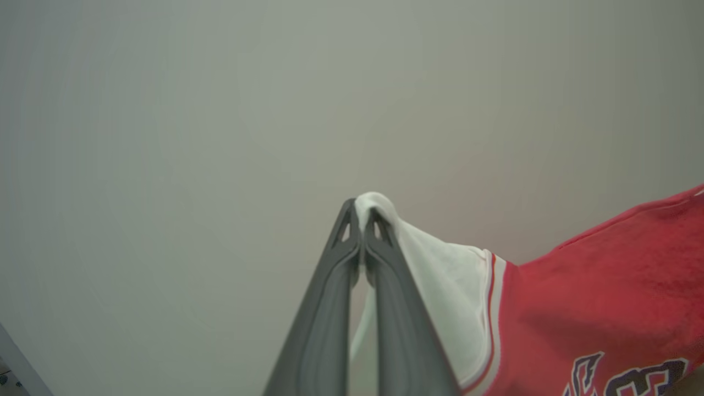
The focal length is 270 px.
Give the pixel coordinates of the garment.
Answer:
[594, 297]

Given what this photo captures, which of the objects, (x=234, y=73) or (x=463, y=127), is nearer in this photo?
(x=234, y=73)

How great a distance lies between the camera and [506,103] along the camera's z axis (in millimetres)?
406

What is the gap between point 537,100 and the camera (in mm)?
408

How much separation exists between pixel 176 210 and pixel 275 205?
145 mm

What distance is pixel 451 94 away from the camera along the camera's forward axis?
0.404 meters

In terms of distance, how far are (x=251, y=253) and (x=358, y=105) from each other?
284mm

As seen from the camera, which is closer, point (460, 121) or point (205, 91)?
point (205, 91)

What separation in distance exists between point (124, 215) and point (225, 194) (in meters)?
0.151

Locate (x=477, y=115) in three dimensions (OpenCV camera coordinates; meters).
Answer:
(0.191, -0.111, 0.409)

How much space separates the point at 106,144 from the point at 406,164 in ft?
1.402

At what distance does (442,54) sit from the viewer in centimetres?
39.8

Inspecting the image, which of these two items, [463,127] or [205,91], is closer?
[205,91]

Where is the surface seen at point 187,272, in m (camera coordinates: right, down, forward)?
(-0.259, 0.133, 0.414)

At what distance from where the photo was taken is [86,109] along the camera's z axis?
353 mm

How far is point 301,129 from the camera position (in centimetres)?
38.8

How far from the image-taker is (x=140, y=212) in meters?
0.385

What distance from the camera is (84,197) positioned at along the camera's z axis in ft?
1.195
